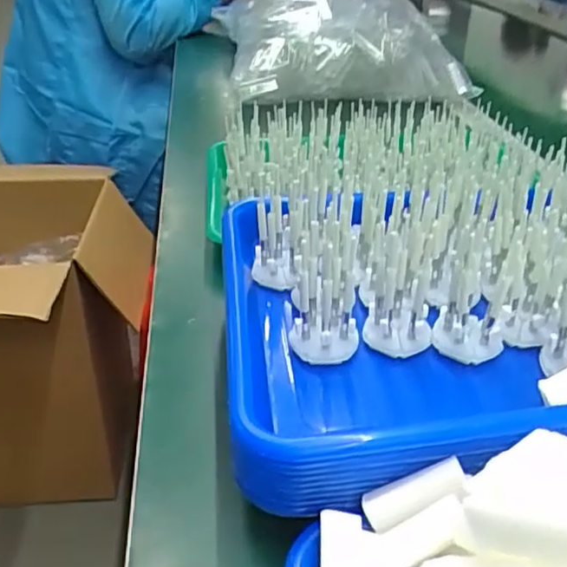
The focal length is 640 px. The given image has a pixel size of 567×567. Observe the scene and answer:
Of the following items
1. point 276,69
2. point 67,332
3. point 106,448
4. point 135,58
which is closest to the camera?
point 276,69

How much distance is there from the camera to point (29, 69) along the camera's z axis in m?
1.439

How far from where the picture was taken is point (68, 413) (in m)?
1.161

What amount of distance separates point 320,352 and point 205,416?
12.1 cm

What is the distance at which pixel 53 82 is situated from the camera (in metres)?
1.394

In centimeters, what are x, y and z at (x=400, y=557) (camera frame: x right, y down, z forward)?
(4.7, 11.1, 26.1)

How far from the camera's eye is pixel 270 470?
0.285 meters

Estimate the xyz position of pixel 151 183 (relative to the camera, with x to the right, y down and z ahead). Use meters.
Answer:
(-0.307, -0.232, 1.490)

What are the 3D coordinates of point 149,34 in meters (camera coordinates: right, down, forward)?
(-0.303, -0.563, 1.449)

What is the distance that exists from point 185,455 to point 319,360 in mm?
147

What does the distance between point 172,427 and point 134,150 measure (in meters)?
1.101

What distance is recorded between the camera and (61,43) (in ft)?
4.561

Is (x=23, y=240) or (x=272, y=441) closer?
(x=272, y=441)

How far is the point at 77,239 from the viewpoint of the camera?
4.356ft

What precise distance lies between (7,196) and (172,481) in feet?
3.435

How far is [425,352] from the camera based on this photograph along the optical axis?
14.34 inches

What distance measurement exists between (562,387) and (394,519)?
10.8cm

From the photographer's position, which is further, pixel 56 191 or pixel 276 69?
pixel 56 191

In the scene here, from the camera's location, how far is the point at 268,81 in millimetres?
872

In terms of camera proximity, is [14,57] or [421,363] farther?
[14,57]

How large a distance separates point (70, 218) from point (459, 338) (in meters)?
1.094

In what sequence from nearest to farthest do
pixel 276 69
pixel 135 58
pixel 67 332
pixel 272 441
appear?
pixel 272 441 < pixel 276 69 < pixel 67 332 < pixel 135 58

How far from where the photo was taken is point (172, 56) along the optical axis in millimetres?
1482
